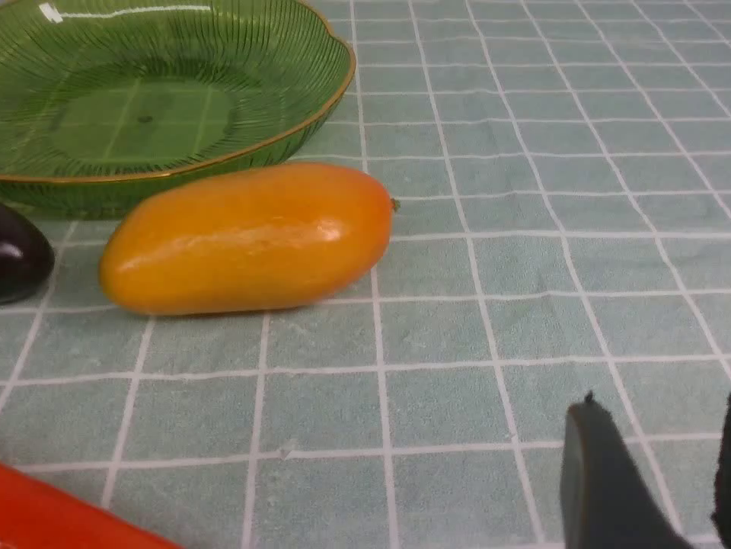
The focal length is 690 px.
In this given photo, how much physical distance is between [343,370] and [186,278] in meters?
0.07

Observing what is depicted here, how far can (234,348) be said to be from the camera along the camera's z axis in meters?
0.29

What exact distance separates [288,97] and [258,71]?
0.04m

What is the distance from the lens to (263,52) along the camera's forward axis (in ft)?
1.54

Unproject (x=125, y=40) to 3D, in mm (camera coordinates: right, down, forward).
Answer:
(-163, -159, 483)

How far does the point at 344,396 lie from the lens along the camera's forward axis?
0.880 feet

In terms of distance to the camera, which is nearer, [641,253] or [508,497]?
[508,497]

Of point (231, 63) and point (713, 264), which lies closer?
point (713, 264)

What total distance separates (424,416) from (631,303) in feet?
0.38

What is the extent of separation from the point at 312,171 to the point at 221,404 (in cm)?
10.1

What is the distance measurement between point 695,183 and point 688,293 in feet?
0.31

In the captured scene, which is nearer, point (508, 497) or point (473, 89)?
point (508, 497)

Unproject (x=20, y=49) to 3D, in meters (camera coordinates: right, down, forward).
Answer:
(-0.219, -0.143, 0.455)

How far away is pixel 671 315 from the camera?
0.30 metres

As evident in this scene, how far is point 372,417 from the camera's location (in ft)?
0.85

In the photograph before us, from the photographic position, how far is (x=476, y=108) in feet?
1.44

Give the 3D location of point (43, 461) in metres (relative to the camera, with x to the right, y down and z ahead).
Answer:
(-0.113, 0.066, 0.249)

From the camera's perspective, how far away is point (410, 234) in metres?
0.34

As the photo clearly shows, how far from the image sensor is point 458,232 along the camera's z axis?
0.34m

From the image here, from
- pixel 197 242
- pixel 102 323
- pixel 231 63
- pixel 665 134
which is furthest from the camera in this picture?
pixel 231 63

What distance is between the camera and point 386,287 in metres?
0.31

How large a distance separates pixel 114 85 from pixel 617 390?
0.37 m

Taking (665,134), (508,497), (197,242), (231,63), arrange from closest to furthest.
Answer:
(508,497)
(197,242)
(665,134)
(231,63)
